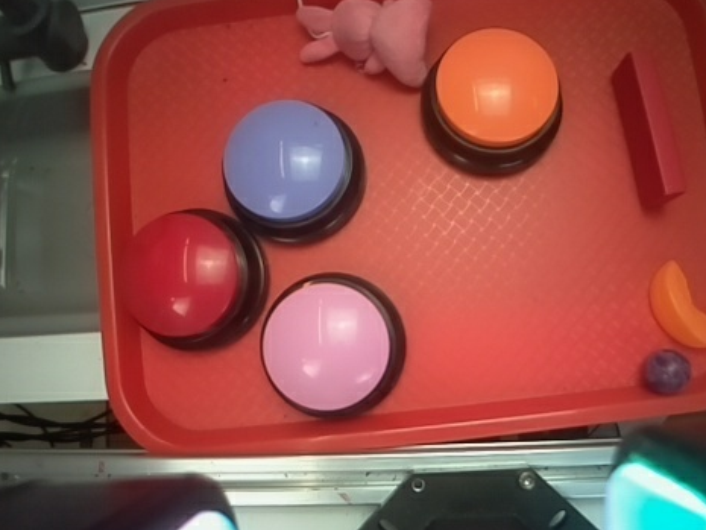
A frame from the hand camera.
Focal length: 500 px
viewer distance to the orange button (m): 0.28
the block physical width (m): 0.03
the block camera distance (m): 0.29
the block span (m): 0.09
